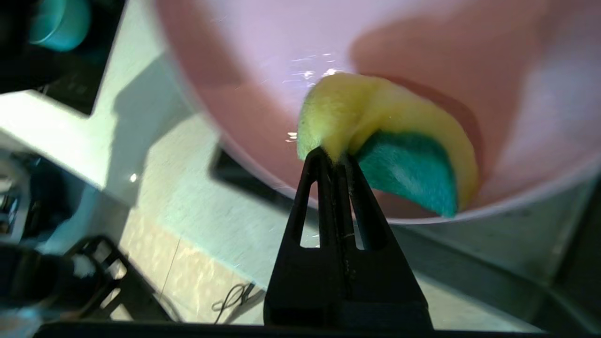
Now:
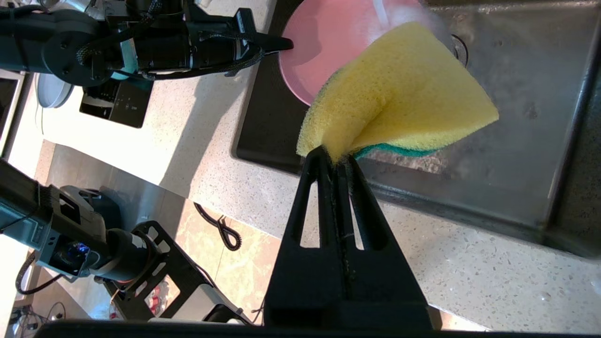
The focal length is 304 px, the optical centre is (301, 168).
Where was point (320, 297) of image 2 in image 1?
on the gripper
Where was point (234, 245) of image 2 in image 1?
hidden
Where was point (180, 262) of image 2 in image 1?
[137, 291]
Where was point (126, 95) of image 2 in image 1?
[70, 72]
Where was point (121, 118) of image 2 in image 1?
[62, 98]
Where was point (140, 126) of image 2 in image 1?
[89, 113]
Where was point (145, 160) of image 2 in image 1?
[95, 160]
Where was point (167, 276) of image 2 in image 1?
[118, 307]
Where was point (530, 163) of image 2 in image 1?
[542, 213]
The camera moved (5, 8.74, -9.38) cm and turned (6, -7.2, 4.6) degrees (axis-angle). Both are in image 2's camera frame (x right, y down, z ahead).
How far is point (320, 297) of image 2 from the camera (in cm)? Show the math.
Same point in image 1: it moves with the camera, so can't triangulate
Estimated depth: about 6.8 cm
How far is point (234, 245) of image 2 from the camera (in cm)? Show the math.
Same point in image 1: hidden, so can't triangulate
Estimated depth: about 164.2 cm
